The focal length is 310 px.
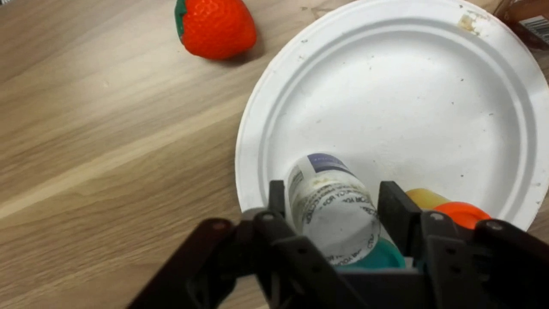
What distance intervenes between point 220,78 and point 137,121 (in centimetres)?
6.8

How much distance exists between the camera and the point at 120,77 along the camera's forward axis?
22.2cm

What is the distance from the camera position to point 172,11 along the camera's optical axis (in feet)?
0.697

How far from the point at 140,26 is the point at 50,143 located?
0.358 feet

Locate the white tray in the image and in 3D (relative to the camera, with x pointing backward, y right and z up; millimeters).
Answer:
(399, 102), at (-222, 87, 38)

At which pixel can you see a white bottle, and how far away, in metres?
(336, 215), 0.144 metres

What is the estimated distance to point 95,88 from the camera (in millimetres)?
223

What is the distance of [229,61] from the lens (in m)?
0.219

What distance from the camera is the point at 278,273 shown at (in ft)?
0.326

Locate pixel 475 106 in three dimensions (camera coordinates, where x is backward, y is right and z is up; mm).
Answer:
(-222, 141, 35)

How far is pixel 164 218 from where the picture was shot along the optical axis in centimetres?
24.5

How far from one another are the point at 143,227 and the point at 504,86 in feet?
0.907

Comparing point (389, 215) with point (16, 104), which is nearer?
point (389, 215)

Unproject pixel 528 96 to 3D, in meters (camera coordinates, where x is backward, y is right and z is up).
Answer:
(-0.204, 0.163, 0.039)

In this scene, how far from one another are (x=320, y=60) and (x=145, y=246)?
0.194 m

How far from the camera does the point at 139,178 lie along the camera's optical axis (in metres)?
0.238

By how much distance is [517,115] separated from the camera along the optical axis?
8.27 inches

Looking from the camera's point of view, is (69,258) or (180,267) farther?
(69,258)

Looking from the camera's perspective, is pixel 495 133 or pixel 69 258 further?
pixel 69 258
